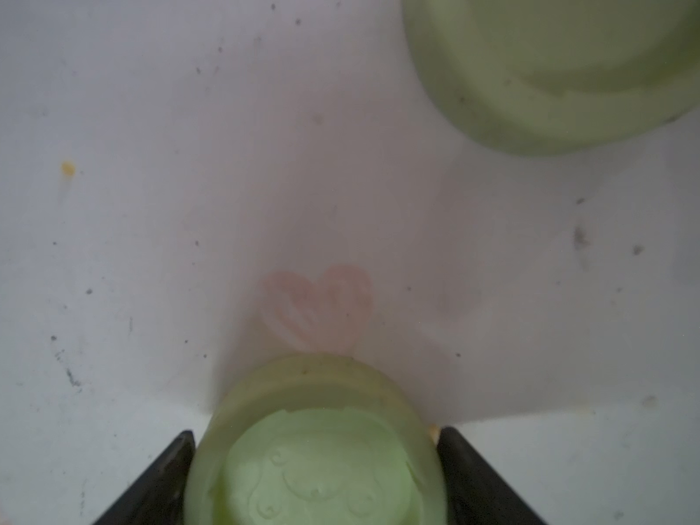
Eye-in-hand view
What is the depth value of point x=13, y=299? The camera is 0.089 metres from point x=13, y=299.
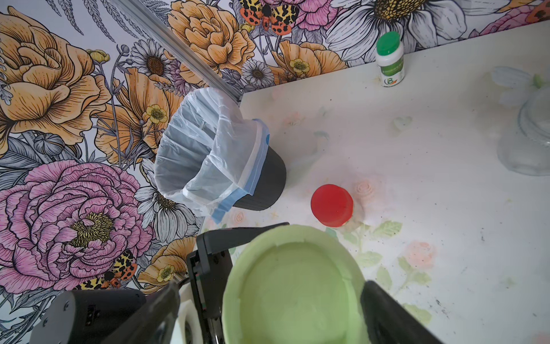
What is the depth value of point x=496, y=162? The camera is 0.325 metres from point x=496, y=162.
